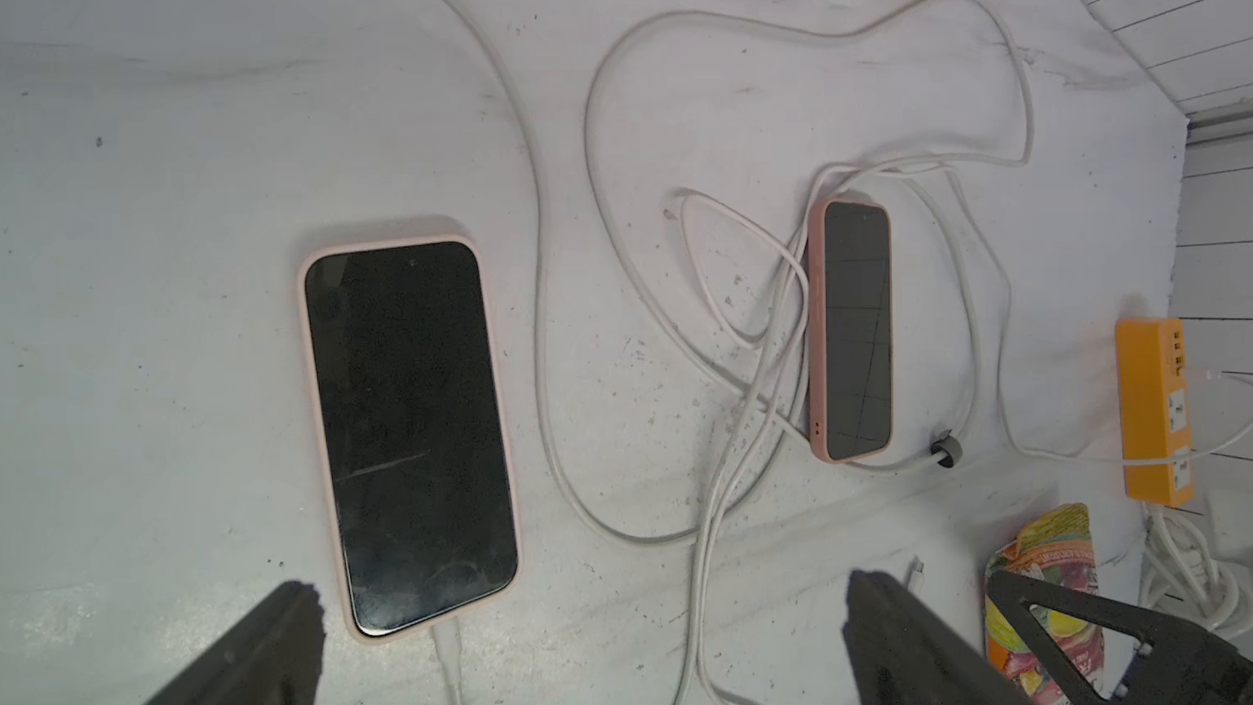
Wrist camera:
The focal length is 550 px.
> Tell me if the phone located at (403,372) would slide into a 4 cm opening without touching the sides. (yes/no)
No
